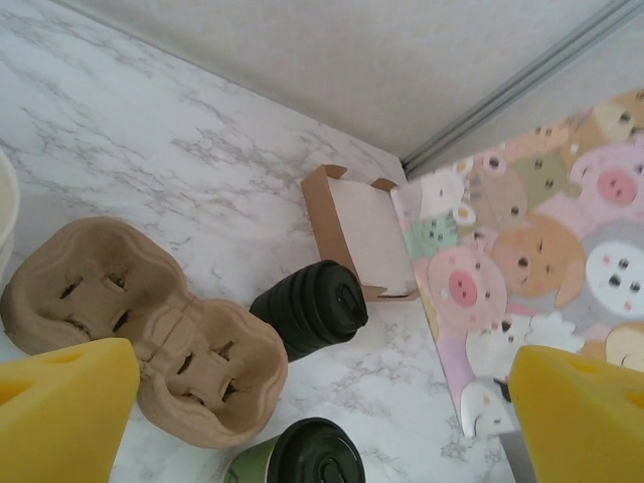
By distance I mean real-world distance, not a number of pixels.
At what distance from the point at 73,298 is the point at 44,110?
23.1cm

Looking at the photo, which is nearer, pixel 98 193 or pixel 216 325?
pixel 216 325

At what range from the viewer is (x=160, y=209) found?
17.56 inches

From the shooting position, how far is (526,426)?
0.088 meters

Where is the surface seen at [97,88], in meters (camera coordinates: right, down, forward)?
(-0.267, -0.181, 0.466)

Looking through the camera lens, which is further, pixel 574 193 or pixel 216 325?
pixel 216 325

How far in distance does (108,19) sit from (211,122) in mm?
194

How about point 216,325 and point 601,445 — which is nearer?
point 601,445

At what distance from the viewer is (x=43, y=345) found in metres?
0.252

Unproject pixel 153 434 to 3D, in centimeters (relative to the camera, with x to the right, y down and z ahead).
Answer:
(-14.5, 16.8, 33.8)

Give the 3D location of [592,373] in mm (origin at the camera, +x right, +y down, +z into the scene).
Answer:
(52, 26, 75)

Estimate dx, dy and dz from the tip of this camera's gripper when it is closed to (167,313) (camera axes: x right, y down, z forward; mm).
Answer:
(-120, 28, 211)

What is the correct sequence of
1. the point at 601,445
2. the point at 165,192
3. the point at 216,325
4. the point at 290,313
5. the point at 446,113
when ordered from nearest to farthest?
the point at 601,445, the point at 216,325, the point at 290,313, the point at 165,192, the point at 446,113

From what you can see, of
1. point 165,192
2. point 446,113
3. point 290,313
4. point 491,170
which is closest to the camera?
point 491,170

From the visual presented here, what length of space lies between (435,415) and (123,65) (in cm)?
65.9

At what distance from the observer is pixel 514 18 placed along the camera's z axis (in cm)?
67.1

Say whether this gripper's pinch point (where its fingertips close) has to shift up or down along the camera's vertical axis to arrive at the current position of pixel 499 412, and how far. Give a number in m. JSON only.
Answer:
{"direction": "down", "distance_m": 0.099}

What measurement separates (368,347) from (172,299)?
0.329m

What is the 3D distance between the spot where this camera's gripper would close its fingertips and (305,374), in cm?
39.9

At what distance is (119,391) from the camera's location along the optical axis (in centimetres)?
8.8

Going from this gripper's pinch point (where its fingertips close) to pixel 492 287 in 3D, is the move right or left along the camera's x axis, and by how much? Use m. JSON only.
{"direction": "right", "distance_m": 0.131}

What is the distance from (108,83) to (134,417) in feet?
1.272

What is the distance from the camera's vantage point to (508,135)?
82.3 cm

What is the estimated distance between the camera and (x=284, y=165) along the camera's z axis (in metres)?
0.633

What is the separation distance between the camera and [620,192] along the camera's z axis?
271 mm

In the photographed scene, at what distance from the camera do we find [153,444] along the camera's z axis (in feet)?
1.098

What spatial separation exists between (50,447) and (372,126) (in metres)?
0.849
